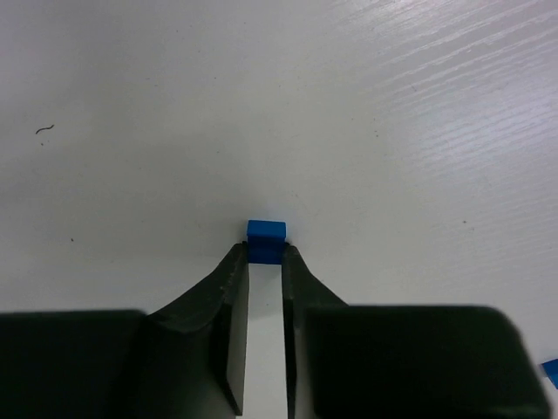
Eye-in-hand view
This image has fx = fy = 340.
depth from camera for the blue lego near (x=266, y=235)
Answer:
0.137 metres.
Tell me the width of the blue lego near (x=266, y=235) in the real world.
Answer:
0.015 metres.
